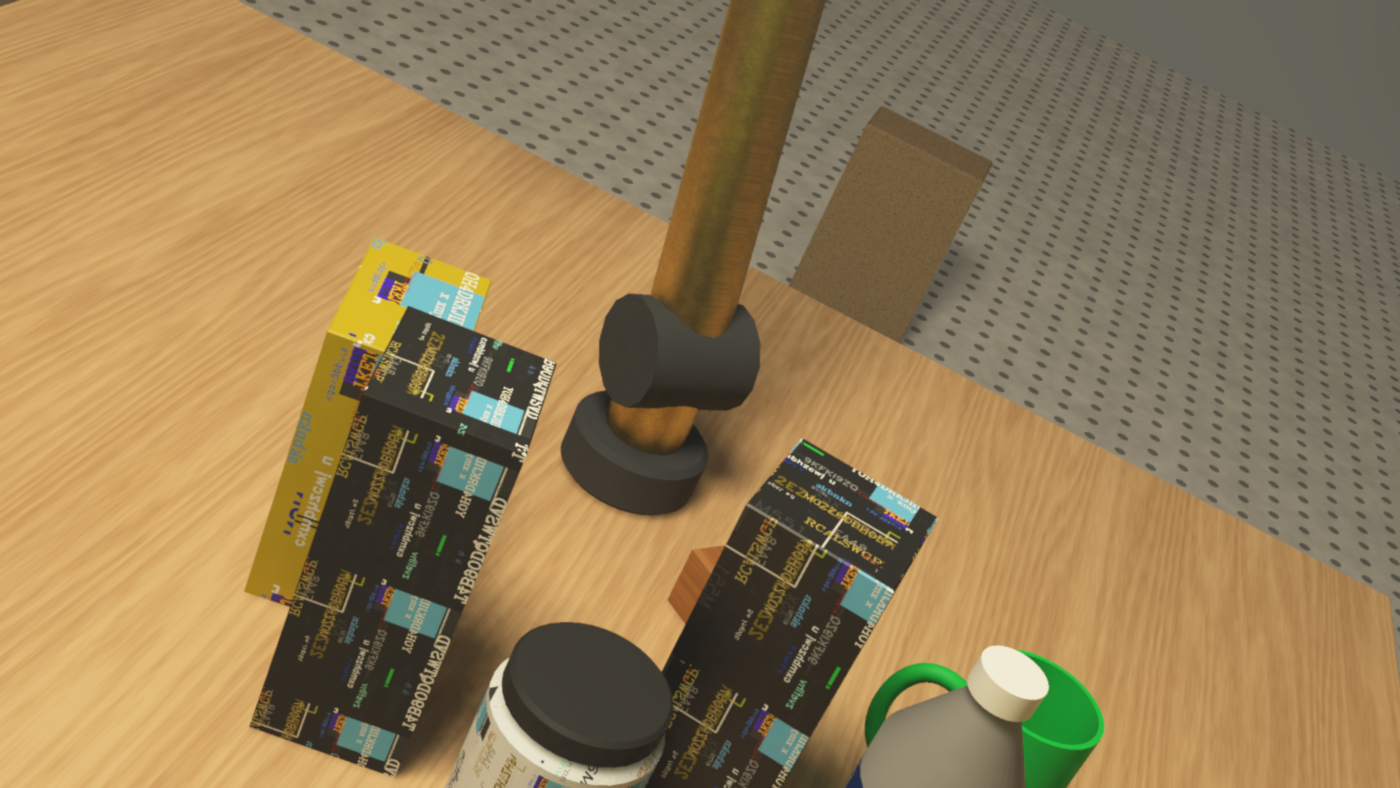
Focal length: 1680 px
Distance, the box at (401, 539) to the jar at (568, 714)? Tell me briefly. From the box at (401, 539) to the jar at (568, 714) it is 10.0 cm.
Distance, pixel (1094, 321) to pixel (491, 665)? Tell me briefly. From pixel (1094, 321) to pixel (491, 665) it is 248.6 cm.
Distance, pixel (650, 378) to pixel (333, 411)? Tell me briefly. From pixel (650, 378) to pixel (333, 411) it is 22.8 cm.
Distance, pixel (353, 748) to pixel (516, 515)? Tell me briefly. From pixel (353, 748) to pixel (516, 515) it is 22.6 cm.
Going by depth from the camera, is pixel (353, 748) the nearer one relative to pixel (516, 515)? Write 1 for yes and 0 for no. 1
